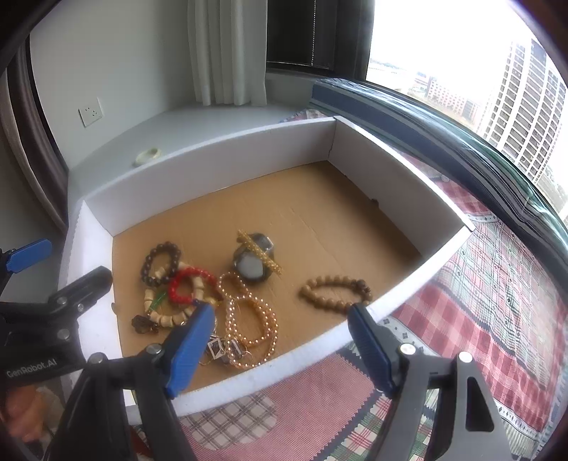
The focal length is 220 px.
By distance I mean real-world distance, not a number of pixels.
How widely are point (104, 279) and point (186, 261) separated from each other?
0.568ft

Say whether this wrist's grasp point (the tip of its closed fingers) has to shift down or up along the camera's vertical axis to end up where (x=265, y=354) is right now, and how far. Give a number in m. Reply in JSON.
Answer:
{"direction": "down", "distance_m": 0.082}

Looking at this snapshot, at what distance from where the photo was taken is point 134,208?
0.29 meters

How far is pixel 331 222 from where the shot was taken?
1.075 ft

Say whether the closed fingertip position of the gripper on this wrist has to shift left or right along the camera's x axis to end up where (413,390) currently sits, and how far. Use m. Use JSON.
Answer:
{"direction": "right", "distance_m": 0.043}

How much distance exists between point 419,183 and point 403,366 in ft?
0.90

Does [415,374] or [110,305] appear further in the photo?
[110,305]

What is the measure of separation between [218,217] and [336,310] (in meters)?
0.22

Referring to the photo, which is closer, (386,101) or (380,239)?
(380,239)

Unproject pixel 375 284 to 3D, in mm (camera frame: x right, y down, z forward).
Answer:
(125, 53, 267)

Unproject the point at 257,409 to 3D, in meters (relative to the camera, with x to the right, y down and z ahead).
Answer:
(-0.023, 0.171, 0.179)

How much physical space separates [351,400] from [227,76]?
2.901 ft

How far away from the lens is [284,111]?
2.029 feet

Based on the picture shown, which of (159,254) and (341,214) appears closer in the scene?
(159,254)

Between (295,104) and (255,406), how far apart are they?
805 mm

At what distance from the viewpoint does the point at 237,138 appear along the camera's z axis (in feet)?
1.00

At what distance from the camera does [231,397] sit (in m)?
0.11

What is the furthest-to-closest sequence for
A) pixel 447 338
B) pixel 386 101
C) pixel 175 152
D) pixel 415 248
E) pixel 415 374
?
pixel 386 101 > pixel 415 248 > pixel 175 152 > pixel 447 338 > pixel 415 374

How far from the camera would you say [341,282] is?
0.880ft

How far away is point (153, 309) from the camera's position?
23.3cm

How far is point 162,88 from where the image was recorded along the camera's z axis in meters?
0.61

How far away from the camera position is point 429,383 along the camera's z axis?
0.186 feet

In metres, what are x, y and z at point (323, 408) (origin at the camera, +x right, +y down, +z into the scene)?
(0.046, 0.174, 0.180)

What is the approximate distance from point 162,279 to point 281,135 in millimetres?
291

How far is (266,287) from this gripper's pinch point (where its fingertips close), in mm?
136

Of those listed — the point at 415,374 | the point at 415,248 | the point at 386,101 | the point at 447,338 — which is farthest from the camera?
the point at 386,101

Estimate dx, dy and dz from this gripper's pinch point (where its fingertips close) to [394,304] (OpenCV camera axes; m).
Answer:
(0.088, 0.011, 0.021)
